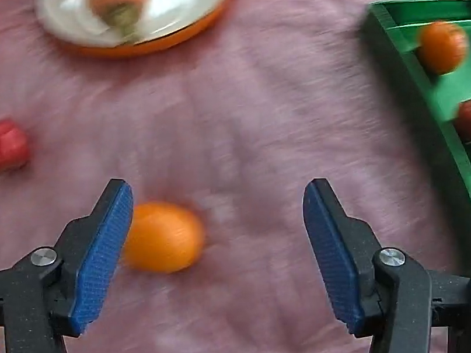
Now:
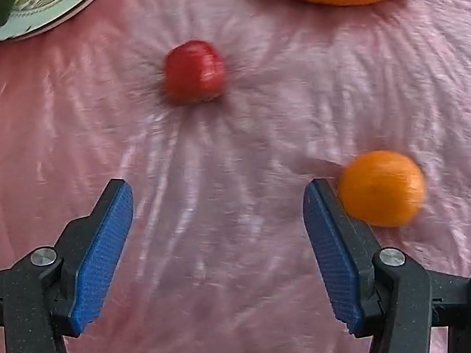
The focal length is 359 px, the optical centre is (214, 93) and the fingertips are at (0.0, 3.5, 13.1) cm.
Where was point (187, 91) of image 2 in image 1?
out of view
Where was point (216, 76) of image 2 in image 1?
[18, 147]
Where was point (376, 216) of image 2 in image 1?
[151, 265]
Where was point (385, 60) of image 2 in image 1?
[173, 106]
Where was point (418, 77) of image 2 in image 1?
[208, 118]
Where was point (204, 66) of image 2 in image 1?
[6, 140]
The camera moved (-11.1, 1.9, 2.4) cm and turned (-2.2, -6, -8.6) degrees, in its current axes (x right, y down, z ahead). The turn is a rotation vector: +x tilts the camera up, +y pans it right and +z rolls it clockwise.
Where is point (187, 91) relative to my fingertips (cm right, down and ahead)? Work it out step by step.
Same point in image 1: out of view, so can't triangulate
Depth by eye ≈ 18.9 cm
Right of the camera = (x − centre x) × depth / focal length = (187 − 214) × 18.9 / 359 = -1.4 cm
Down from the camera = (y − centre y) × depth / focal length = (91 − 93) × 18.9 / 359 = -0.1 cm
Offset = (right, down, depth) − fingertips = (-1.4, -0.1, 18.9) − (0.0, 3.5, 13.1) = (-1.4, -3.6, 5.8) cm
Between the fingers? no
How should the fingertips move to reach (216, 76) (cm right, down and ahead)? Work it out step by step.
Same point in image 1: (18, 147)
Lens distortion: too large to triangulate
Depth by eye ≈ 19.1 cm
Right of the camera = (x − centre x) × depth / focal length = (216 − 214) × 19.1 / 359 = 0.1 cm
Down from the camera = (y − centre y) × depth / focal length = (76 − 93) × 19.1 / 359 = -0.9 cm
Offset = (right, down, depth) − fingertips = (0.1, -0.9, 19.1) − (0.0, 3.5, 13.1) = (0.1, -4.4, 6.0) cm
Between the fingers? no
